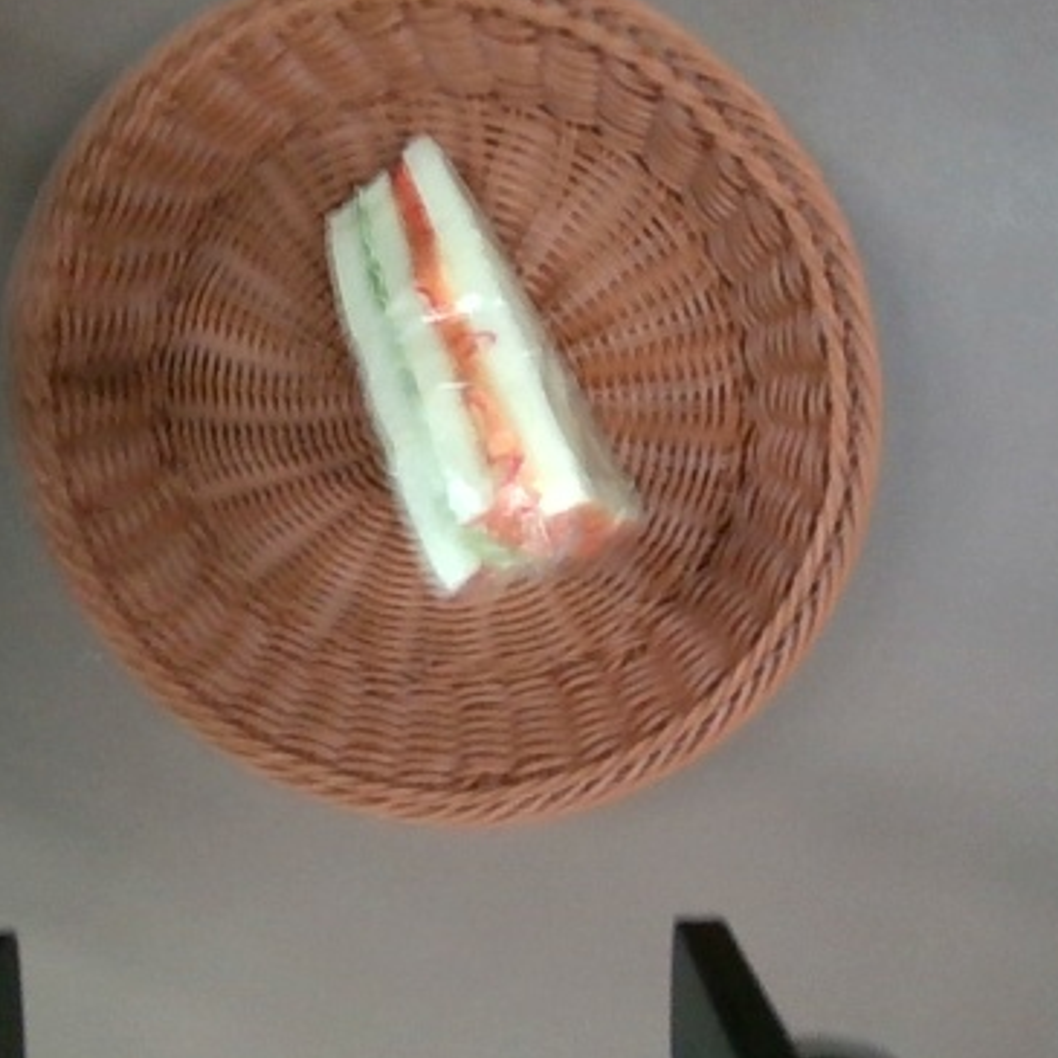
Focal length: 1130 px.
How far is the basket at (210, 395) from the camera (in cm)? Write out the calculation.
Real span ≈ 28.2 cm
Edges: (39, 505), (858, 271)
Span in the image = √((858 − 39)² + (505 − 271)²) = 852 px
Depth = focal length × real span ÷ span in the image = 1130 × 28.2 ÷ 852 = 37.4 cm
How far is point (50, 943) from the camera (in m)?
0.512
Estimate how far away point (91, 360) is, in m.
0.391
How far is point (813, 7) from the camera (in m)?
0.371
